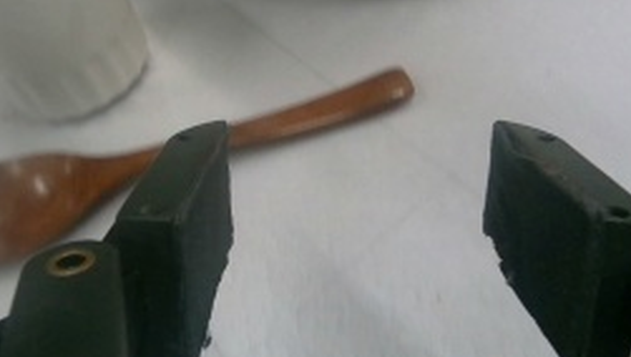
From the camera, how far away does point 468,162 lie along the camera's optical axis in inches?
7.39

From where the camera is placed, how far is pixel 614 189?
0.08 metres

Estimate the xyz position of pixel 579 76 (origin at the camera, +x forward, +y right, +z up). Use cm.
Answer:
(20.2, 9.9, 3.8)

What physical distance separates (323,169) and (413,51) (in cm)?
6.7

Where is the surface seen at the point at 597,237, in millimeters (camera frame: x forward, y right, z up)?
(71, 36, -7)

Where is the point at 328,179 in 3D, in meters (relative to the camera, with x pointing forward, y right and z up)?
(0.191, 0.004, 0.000)

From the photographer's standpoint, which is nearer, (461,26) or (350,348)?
(350,348)

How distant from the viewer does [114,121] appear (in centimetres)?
21.8

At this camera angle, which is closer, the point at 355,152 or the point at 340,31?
the point at 355,152

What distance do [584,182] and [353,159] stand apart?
11.9 centimetres

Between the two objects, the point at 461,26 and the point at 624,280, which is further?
the point at 461,26

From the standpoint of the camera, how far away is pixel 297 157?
19.8 cm

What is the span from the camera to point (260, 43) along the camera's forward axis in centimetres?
23.3

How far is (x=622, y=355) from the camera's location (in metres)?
0.08

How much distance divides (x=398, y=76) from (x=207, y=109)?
0.08 metres

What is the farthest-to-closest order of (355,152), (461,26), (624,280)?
(461,26) > (355,152) > (624,280)

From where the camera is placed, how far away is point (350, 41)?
0.23 metres

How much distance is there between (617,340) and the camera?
75 millimetres

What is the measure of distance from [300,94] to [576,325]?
15.3cm

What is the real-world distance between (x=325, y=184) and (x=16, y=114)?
139 millimetres

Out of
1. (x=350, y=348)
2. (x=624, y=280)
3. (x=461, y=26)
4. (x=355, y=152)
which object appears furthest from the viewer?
(x=461, y=26)

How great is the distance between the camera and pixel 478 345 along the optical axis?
0.508 ft

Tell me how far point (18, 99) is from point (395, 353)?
16.7 cm
